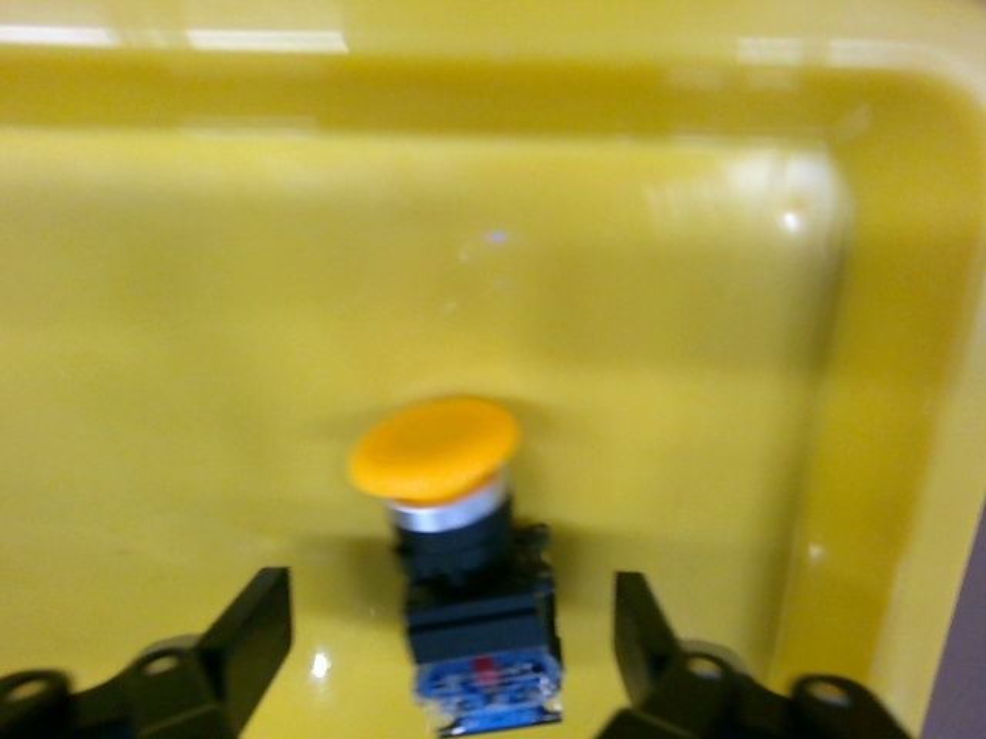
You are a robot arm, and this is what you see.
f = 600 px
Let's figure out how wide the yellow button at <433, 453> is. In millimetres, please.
approximately 39mm

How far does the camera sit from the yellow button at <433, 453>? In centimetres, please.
approximately 13.0cm

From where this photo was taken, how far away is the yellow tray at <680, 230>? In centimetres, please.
approximately 14.1cm

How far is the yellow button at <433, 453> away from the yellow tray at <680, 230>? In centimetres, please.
approximately 7.8cm

